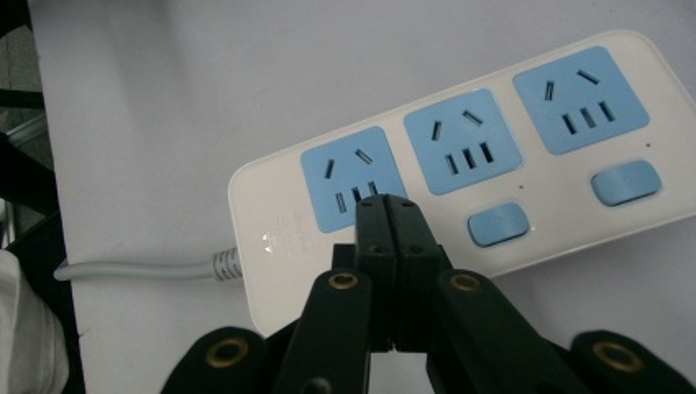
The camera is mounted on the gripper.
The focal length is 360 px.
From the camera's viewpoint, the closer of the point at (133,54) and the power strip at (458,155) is the power strip at (458,155).
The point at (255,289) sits 13.1 cm from the camera.
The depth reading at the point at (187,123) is 20.2 cm.
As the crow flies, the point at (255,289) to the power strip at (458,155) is 8.9 cm.
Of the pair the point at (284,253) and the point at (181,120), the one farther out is the point at (181,120).
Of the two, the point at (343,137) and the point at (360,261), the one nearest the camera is the point at (360,261).
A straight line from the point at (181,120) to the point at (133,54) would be 7.0 cm long.
